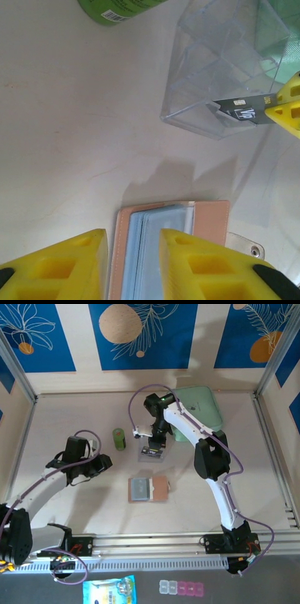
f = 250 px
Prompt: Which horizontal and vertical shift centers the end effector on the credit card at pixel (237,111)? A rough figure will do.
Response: right: 103mm; up: 2mm

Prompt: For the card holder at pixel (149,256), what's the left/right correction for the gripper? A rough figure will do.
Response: right: 16mm

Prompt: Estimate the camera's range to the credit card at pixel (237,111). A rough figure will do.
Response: 240mm

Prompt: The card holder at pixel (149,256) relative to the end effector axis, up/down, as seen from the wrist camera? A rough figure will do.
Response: down: 109mm

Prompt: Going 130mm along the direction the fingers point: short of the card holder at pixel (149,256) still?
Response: no

